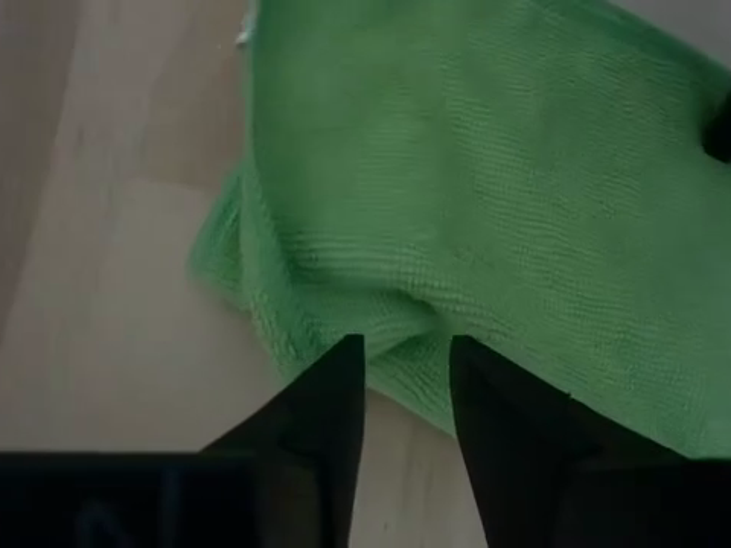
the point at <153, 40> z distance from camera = 5.9 in.
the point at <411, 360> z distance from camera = 5.5 in.
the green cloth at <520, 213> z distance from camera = 6.0 in.
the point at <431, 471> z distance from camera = 5.6 in.
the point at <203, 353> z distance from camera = 5.4 in.
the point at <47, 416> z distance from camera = 5.0 in.
